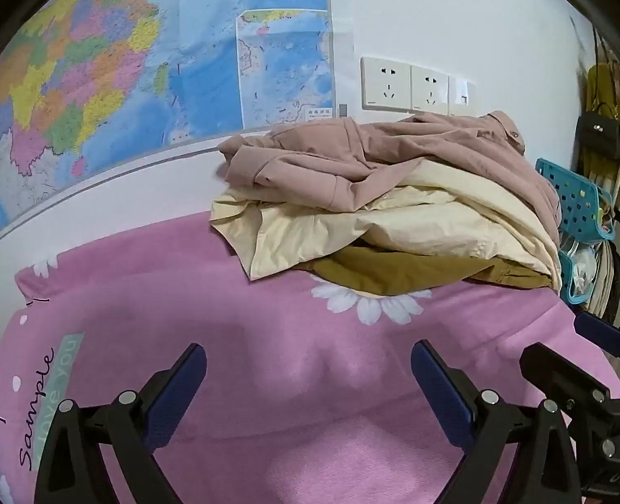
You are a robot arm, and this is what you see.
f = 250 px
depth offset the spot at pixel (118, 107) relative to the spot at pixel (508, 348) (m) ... 0.035
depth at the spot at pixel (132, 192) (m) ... 0.281
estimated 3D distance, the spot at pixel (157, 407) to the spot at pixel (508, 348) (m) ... 0.276
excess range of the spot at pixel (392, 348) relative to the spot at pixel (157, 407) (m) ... 0.134
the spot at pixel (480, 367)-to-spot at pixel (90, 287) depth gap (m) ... 0.086
